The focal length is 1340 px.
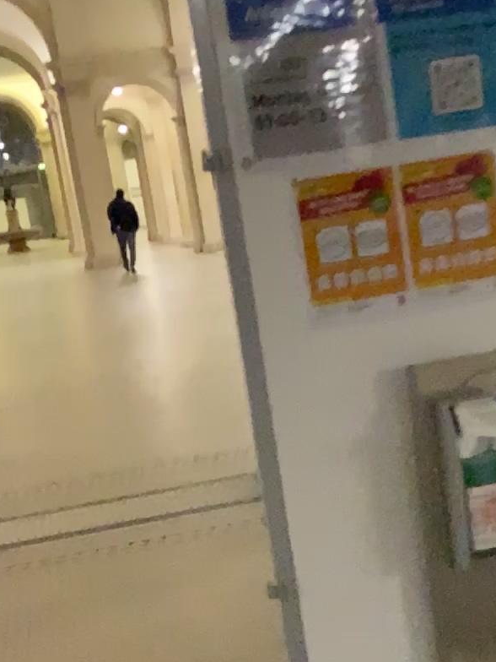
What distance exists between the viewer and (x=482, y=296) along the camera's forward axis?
1874mm

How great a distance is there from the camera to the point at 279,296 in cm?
182

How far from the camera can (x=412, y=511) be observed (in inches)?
74.3

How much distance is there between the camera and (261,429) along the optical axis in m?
1.85

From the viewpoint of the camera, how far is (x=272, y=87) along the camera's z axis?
5.88 ft

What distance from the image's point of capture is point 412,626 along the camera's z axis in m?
1.92
